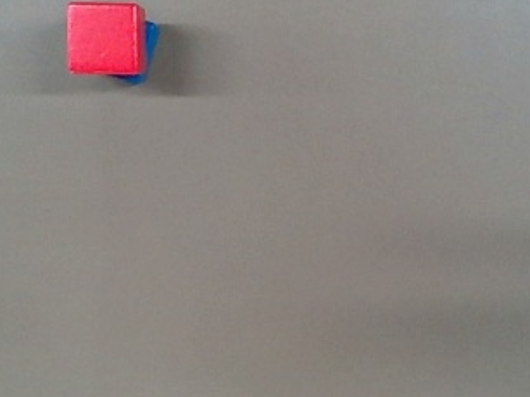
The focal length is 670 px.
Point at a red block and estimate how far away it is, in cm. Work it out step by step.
Location: (104, 28)
Opposite edges: (68, 38), (144, 38)
Size in pixels = 144 - 68 = 76 px
Real size ≈ 5.4 cm
Distance = focal length * real size / size in pixels = 670 * 5.4 / 76 = 47.6 cm
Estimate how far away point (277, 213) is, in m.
0.589
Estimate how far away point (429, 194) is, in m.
0.587
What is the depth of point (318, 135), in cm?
57.6
